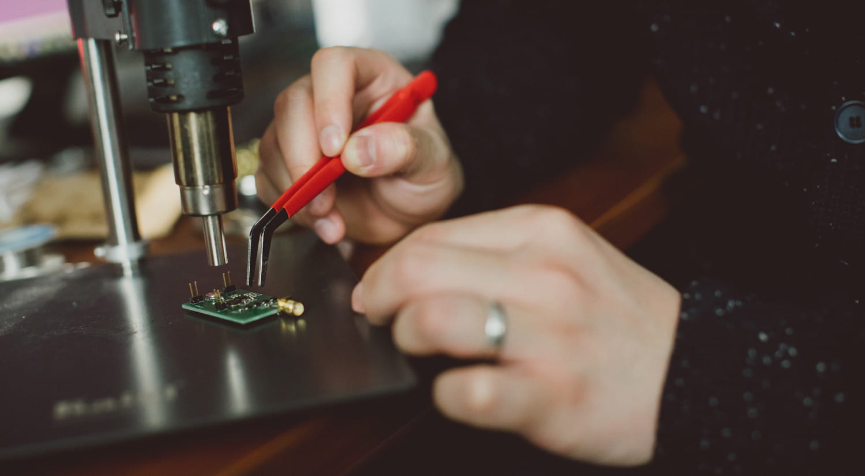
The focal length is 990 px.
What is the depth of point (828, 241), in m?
0.499
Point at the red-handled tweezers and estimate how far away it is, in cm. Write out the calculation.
Location: (328, 173)
Edges: (247, 268), (430, 71)
Size in pixels = sqrt((430 - 247)^2 + (268 - 71)^2) = 269 px
True size ≈ 12.7 cm
Distance from the camera = focal length * true size / size in pixels = 990 * 12.7 / 269 = 46.7 cm
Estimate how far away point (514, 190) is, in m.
0.625
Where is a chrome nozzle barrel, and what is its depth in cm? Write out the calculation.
Location: (206, 171)
Edges: (197, 111), (218, 265)
Size in pixels = sqrt((218 - 197)^2 + (265 - 111)^2) = 155 px
True size ≈ 6.7 cm
Distance from the camera = focal length * true size / size in pixels = 990 * 6.7 / 155 = 42.8 cm
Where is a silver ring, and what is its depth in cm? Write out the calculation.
Location: (496, 326)
Edges: (495, 353), (496, 301)
Size in pixels = sqrt((496 - 495)^2 + (353 - 301)^2) = 52 px
True size ≈ 1.9 cm
Distance from the camera = focal length * true size / size in pixels = 990 * 1.9 / 52 = 36.2 cm
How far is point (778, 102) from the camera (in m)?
0.536
